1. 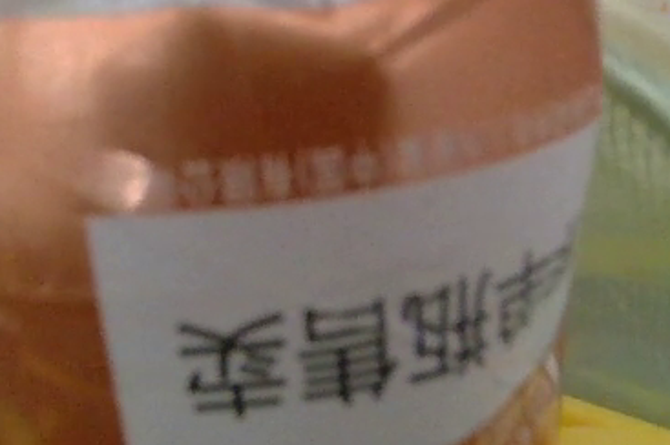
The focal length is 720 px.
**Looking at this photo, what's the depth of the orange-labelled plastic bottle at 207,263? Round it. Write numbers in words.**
Five centimetres

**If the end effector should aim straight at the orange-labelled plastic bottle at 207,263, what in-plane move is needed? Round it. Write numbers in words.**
Left one centimetre, then up five centimetres

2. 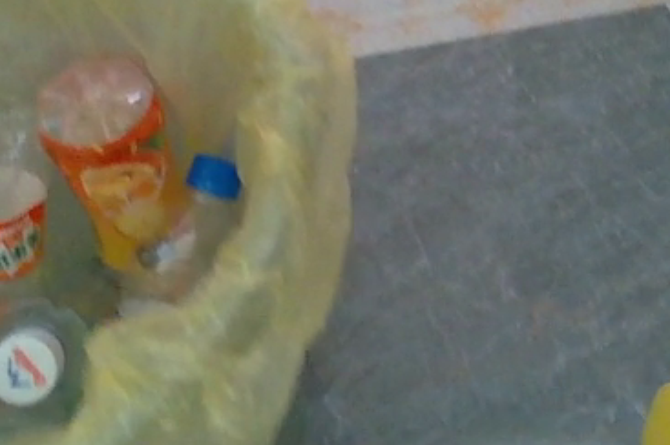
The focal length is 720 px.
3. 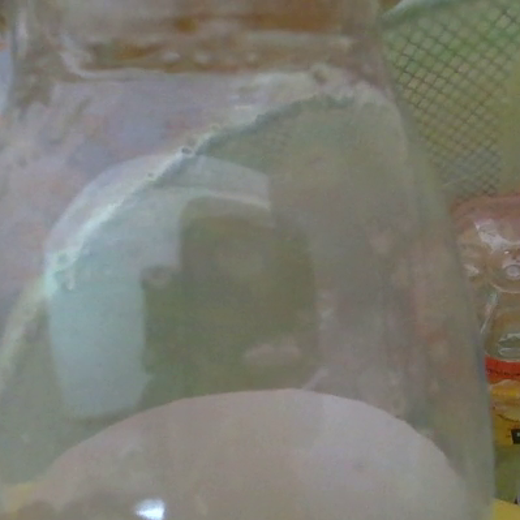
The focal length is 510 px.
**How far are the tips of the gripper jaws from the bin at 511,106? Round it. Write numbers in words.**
Twelve centimetres

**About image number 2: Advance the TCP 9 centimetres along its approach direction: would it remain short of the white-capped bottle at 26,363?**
Yes

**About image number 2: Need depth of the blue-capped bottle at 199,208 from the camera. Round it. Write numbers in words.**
Thirty-nine centimetres

